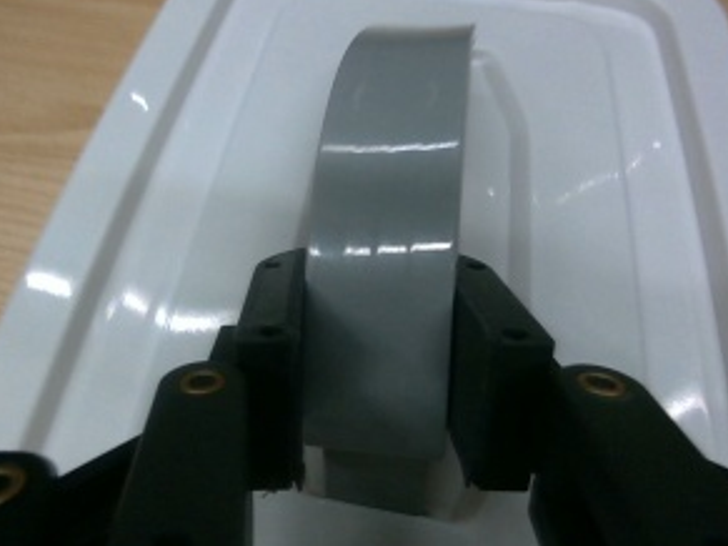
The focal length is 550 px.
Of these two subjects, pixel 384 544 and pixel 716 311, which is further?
pixel 716 311

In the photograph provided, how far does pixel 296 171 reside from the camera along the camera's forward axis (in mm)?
148

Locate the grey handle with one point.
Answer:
(394, 136)

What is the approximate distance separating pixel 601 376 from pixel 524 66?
12.7 cm

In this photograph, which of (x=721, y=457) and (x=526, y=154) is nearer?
(x=721, y=457)

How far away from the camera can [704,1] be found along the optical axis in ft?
0.628

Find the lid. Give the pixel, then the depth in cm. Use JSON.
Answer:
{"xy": [609, 159], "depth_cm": 15.6}

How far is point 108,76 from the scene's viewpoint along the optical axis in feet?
0.531

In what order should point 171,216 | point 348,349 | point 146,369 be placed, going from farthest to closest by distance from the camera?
point 171,216 → point 146,369 → point 348,349

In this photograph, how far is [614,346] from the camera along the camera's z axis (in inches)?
5.07

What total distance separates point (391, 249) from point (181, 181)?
0.081m

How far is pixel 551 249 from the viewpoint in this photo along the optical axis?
14.1 cm

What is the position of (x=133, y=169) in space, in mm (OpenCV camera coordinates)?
(-64, -29, 145)

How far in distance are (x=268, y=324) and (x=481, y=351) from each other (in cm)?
3.0

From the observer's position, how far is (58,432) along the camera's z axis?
0.111 meters

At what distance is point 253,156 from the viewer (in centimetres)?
15.0

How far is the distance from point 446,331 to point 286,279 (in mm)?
27

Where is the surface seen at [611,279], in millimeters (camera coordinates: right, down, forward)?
(60, 1, 138)

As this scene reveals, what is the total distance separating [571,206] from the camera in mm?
147
